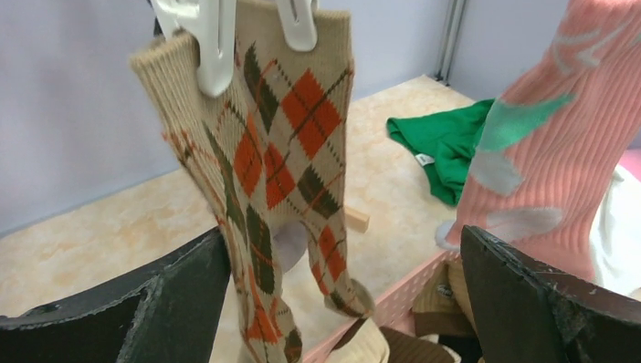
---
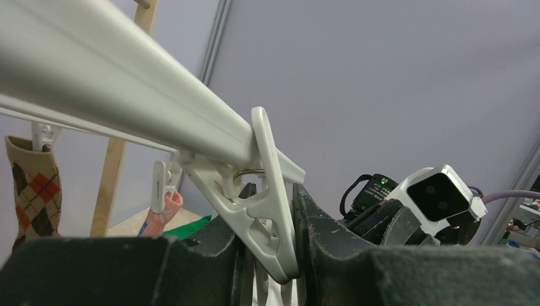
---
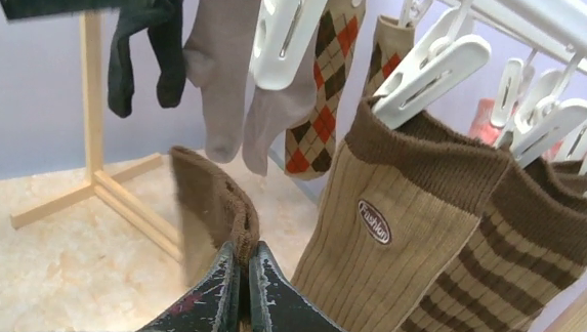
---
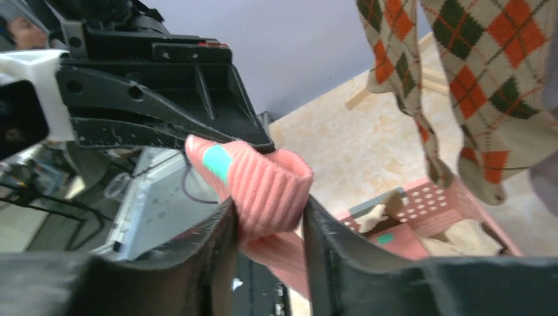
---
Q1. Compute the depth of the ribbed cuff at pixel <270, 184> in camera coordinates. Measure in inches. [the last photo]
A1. 4.9

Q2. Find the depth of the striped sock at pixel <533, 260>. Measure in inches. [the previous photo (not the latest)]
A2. 8.8

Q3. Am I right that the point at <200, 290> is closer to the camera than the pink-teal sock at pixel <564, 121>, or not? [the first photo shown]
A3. yes

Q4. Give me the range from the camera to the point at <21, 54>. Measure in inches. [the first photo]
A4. 18.8

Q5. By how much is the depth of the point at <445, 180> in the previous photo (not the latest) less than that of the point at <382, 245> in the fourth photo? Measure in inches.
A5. 8.3

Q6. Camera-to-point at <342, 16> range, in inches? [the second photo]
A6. 31.8

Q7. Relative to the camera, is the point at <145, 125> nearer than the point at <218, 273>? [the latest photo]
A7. no

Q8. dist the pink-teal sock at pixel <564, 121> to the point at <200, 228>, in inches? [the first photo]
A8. 19.4

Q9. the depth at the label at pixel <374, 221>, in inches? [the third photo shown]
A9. 8.7

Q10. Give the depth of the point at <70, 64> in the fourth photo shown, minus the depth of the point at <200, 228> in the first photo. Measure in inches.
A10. -15.8

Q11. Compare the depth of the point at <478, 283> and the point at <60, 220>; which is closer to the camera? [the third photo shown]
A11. point at <478, 283>

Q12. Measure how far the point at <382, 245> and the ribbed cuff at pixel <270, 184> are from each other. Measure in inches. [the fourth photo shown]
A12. 13.0

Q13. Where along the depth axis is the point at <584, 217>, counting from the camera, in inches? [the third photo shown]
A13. 8.1

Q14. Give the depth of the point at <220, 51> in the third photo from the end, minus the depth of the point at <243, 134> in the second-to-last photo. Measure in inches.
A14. 13.4

